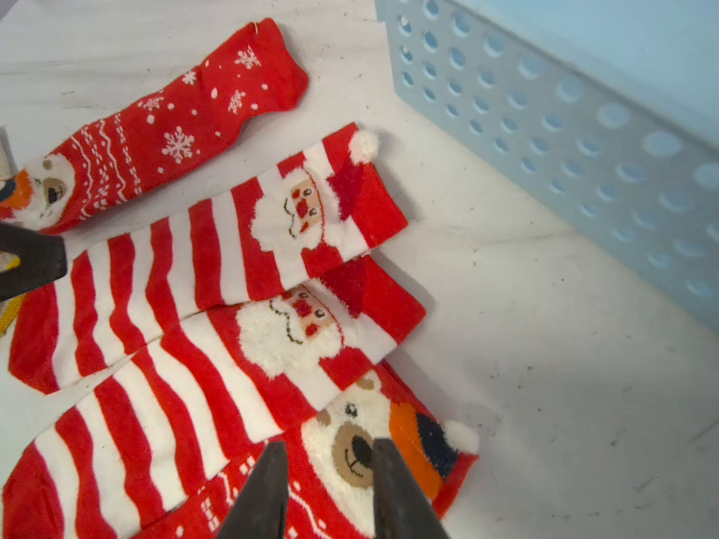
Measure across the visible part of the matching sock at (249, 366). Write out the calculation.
True span: about 25.1 cm
Edges: (3, 533), (386, 274)
Span in pixels = sqrt((386 - 3)^2 + (533 - 274)^2) = 462 px
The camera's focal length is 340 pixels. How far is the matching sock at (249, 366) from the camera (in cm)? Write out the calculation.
Distance = focal length * true span / span in pixels = 340 * 25.1 / 462 = 18.5 cm
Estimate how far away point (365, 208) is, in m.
0.185
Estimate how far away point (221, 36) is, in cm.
26.2
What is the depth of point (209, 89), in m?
0.239
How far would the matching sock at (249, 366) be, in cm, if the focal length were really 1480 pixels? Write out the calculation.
Distance = focal length * true span / span in pixels = 1480 * 25.1 / 462 = 80.4 cm
